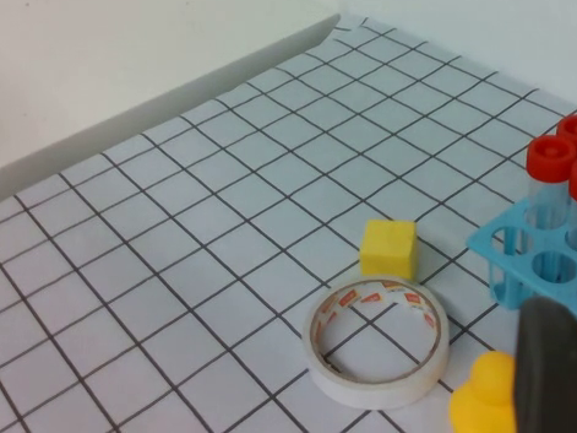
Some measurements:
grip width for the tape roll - 9.0 centimeters
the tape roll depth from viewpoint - 44.1 centimeters
